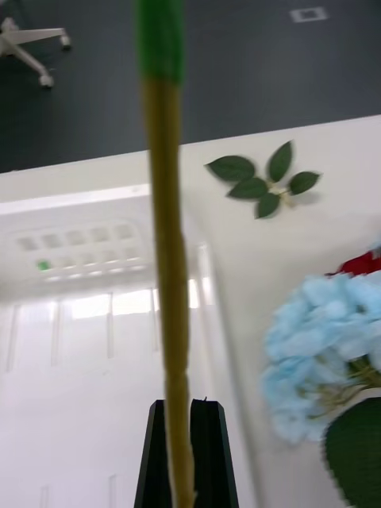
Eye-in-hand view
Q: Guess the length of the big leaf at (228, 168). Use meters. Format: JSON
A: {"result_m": 0.064}
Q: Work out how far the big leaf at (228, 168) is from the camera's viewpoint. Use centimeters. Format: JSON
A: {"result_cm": 44.7}
